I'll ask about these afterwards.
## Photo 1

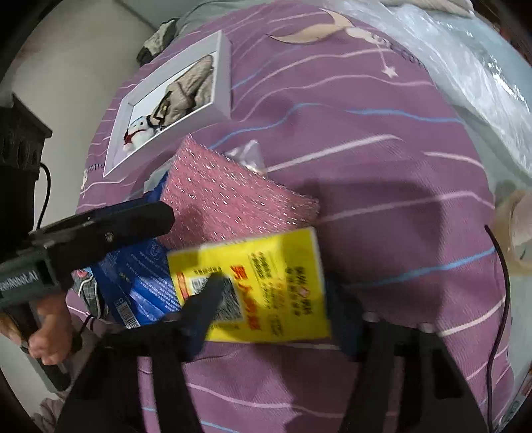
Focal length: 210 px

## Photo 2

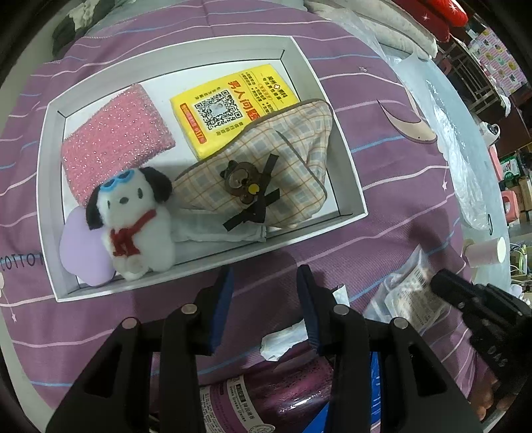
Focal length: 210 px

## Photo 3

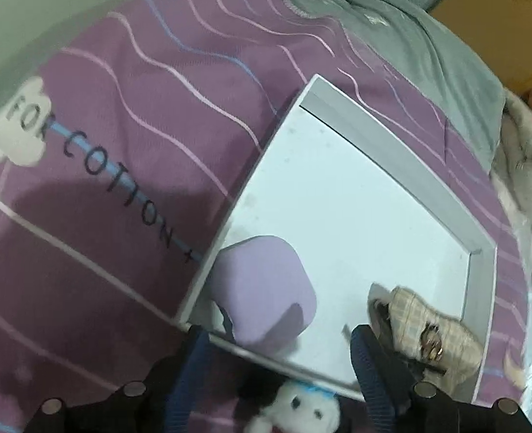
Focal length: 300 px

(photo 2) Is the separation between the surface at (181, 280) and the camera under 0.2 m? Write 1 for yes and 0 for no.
1

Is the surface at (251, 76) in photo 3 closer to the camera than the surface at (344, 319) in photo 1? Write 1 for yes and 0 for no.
0

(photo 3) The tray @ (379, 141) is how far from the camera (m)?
0.229 m

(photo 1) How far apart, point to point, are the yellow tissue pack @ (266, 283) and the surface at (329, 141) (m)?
0.093 m

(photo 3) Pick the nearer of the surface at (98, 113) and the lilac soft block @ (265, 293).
the surface at (98, 113)

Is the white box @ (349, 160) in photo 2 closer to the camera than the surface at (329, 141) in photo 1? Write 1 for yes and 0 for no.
0

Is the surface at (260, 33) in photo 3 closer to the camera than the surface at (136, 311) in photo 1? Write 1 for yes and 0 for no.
0

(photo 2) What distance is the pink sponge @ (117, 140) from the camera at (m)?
0.125 m

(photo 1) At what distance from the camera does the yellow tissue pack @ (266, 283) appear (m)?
0.109 m

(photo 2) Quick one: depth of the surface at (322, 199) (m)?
0.126 m

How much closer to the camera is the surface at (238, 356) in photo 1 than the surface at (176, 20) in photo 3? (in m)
0.070 m

